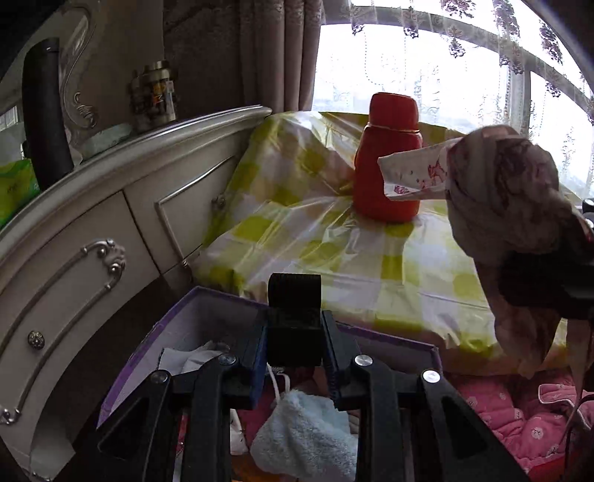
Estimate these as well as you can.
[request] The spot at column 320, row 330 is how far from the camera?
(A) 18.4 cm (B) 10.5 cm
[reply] B
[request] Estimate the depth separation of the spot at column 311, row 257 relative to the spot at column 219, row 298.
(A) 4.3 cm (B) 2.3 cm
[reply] A
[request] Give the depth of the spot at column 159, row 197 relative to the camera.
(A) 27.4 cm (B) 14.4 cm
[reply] A
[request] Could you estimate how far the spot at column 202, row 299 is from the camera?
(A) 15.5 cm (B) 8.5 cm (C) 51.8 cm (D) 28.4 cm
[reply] D
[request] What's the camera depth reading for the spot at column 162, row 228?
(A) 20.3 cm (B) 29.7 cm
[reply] B
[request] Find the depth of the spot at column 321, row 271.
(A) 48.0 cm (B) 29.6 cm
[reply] B
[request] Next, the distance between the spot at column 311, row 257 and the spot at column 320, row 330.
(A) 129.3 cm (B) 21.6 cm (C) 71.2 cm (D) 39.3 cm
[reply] B
